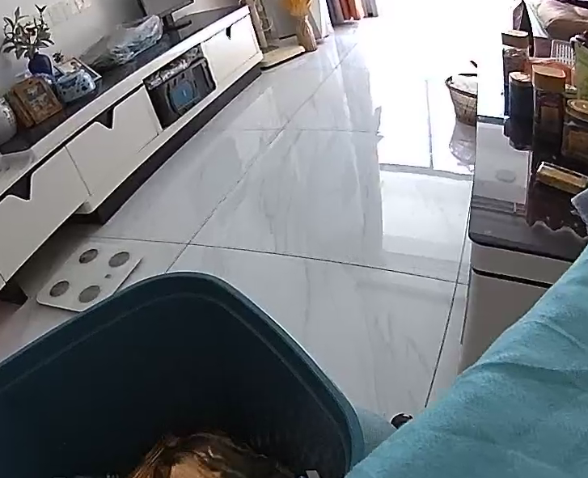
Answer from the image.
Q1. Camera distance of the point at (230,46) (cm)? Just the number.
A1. 243.8

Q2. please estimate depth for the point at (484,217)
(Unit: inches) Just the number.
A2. 28.8

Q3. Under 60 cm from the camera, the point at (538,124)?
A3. nope

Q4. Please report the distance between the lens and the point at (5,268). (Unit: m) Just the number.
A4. 1.362

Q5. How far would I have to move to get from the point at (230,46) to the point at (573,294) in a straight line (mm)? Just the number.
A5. 2516

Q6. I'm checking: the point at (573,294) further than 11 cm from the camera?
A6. yep

